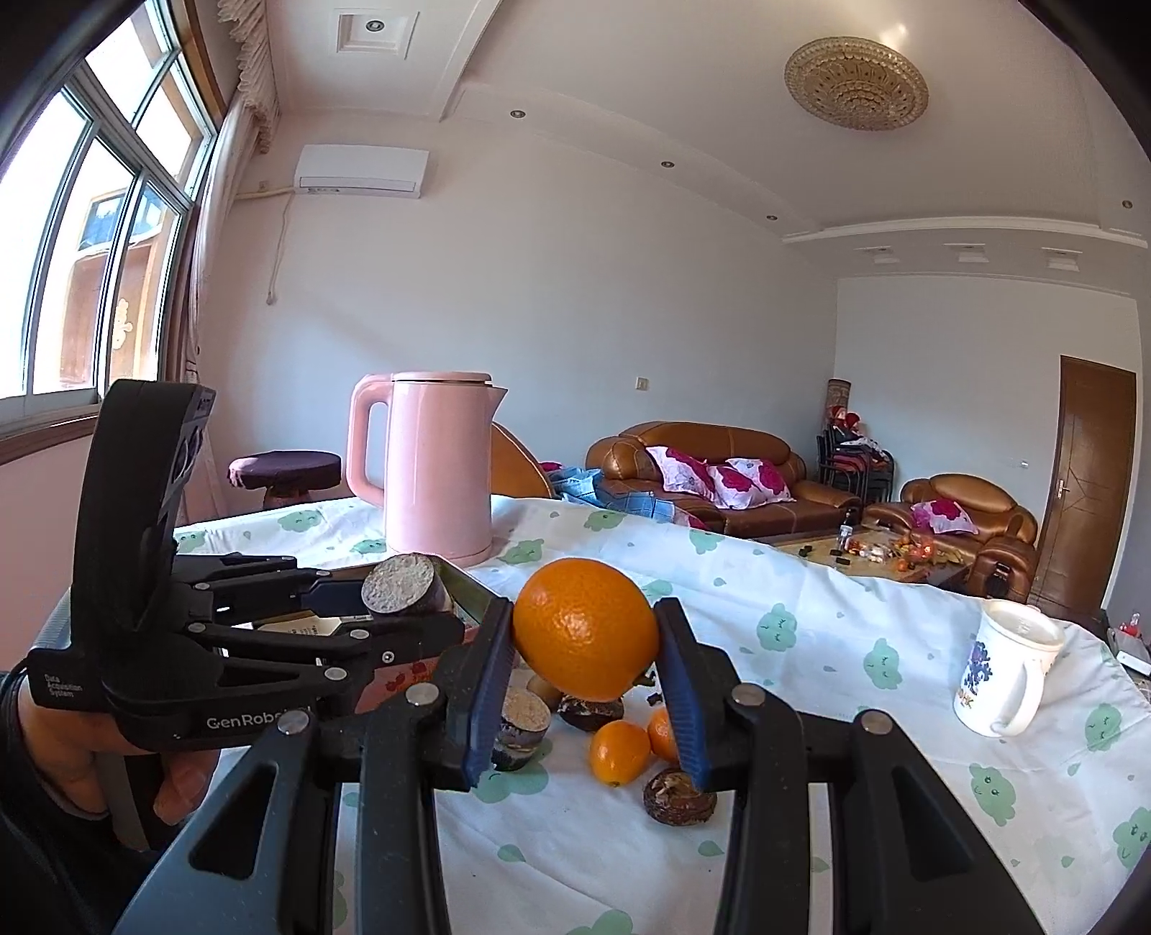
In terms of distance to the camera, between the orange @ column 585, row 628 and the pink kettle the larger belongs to the pink kettle.
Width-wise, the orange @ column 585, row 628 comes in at 37 millimeters.
